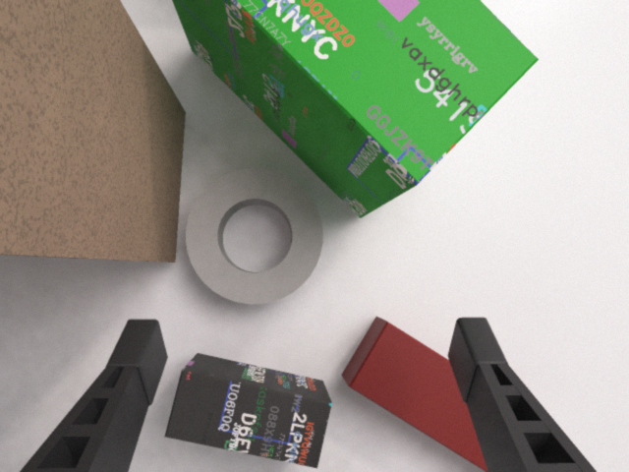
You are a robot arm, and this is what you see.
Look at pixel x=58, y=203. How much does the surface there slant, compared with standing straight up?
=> 0 degrees
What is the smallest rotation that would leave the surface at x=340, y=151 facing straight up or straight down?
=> 90 degrees
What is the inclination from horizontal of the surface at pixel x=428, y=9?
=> 0 degrees
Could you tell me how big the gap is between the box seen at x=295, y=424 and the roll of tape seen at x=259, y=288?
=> 2.8cm
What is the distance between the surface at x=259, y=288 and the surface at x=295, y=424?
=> 5.6cm
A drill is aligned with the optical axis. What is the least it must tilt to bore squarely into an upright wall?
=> 84 degrees
